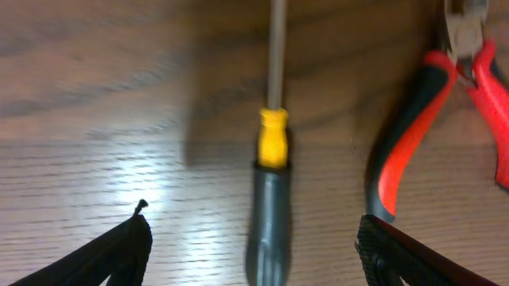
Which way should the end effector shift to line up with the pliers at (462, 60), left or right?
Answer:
Right, as far as I can tell.
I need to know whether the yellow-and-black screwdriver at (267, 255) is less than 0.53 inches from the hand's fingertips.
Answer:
No
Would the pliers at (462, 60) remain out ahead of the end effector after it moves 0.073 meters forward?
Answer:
No
